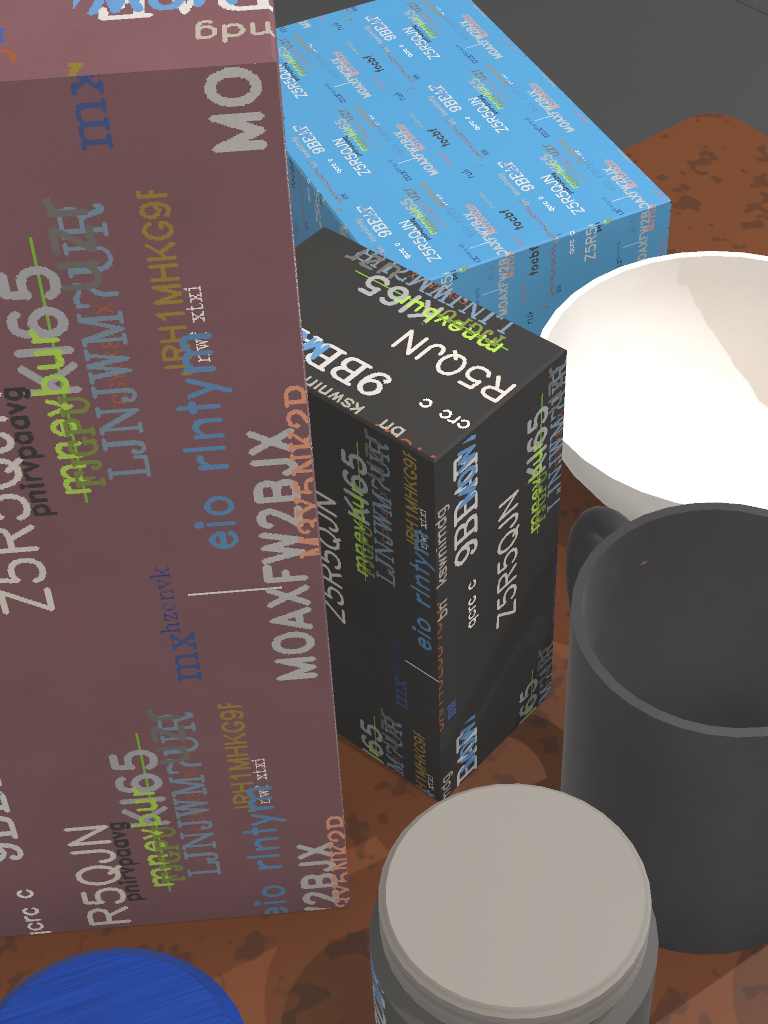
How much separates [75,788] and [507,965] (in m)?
0.144

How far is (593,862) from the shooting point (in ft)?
1.533

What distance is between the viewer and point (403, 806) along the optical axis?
0.606m

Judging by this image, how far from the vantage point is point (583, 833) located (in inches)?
18.63

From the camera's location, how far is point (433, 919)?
1.500 ft

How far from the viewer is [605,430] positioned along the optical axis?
71.3cm

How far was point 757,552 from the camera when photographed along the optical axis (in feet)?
1.814

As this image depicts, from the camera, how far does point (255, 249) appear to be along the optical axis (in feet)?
1.292

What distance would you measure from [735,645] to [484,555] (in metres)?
0.096

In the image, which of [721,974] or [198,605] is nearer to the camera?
[198,605]

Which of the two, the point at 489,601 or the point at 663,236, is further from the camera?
the point at 663,236

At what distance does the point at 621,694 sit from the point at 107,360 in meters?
0.173

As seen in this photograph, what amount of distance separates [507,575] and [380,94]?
30.7cm

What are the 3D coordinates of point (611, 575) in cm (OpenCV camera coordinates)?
(6.7, 1.9, 54.7)

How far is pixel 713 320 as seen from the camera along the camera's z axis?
0.731 meters

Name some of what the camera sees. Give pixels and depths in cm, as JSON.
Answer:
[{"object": "mug", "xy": [689, 662], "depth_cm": 59.5}]

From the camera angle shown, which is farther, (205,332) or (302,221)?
(302,221)

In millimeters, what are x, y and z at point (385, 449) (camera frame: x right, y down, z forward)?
(0, -17, 506)
